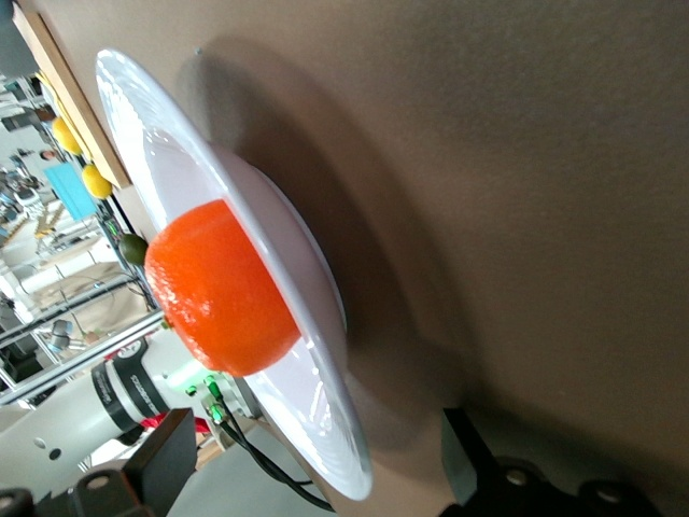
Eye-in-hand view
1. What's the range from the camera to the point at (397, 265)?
0.127 m.
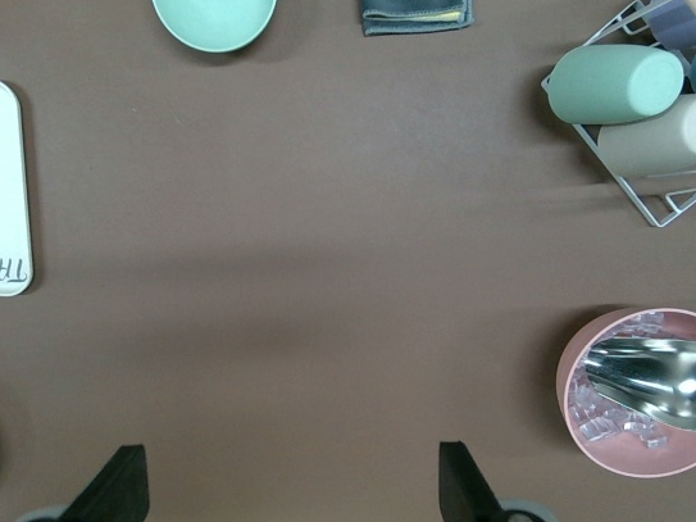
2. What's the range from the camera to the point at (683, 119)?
0.443 m.
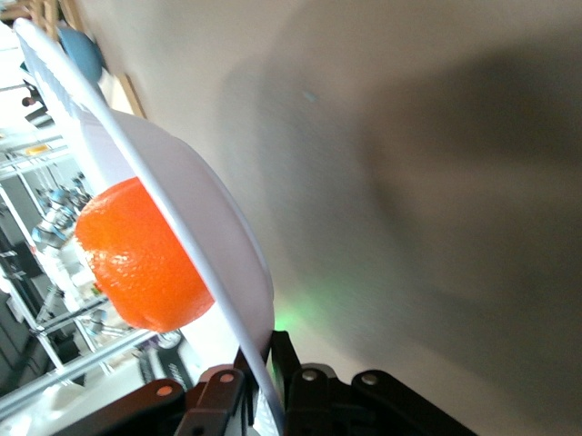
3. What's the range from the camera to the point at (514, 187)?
0.104 m.
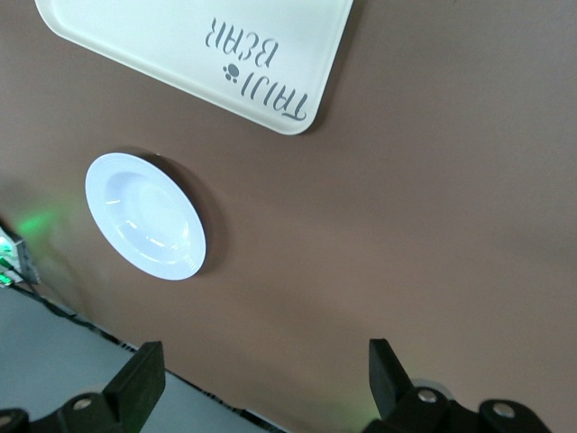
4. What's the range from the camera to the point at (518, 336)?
0.411 m.
